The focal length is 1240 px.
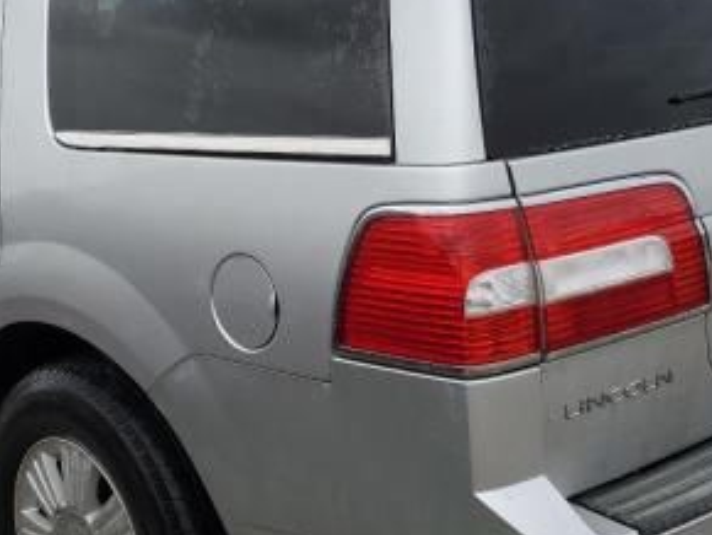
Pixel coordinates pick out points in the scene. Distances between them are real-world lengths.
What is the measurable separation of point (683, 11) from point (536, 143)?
1.54 ft

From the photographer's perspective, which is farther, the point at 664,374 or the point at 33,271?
the point at 33,271

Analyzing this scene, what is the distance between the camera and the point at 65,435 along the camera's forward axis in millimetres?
2527

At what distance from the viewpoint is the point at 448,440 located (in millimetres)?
1858

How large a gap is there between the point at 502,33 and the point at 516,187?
0.25 meters

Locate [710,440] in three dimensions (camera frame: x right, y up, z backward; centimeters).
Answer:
(61, -30, -220)

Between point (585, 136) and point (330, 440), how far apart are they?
2.07 ft

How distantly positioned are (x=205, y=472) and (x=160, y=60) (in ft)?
2.56

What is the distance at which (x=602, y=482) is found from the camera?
2.00m

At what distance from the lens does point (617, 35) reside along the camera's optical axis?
6.77ft

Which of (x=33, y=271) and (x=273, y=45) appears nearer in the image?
(x=273, y=45)

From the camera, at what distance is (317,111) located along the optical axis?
2035mm

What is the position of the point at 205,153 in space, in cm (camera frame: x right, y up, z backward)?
(-27, 21, -222)

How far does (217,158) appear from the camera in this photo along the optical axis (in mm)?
2190

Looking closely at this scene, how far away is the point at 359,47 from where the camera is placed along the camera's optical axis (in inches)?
78.5

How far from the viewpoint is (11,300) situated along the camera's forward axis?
102 inches

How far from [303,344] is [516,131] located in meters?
0.48

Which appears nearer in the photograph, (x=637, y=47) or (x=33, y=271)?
(x=637, y=47)

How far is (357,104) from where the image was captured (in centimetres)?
198

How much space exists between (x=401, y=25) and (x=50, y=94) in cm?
96

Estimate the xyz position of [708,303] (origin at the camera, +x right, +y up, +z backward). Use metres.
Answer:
(0.58, -0.06, -2.09)
